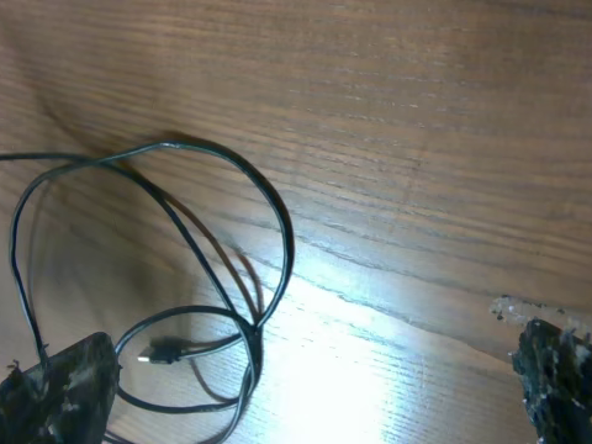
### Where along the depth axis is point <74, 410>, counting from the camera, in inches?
about 3.2 in

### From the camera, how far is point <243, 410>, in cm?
about 29.9 cm

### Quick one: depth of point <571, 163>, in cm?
about 19.4 cm

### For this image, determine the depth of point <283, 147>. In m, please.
about 0.245 m

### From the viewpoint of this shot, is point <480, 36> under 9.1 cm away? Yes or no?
no

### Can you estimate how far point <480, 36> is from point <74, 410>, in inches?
about 8.7 in

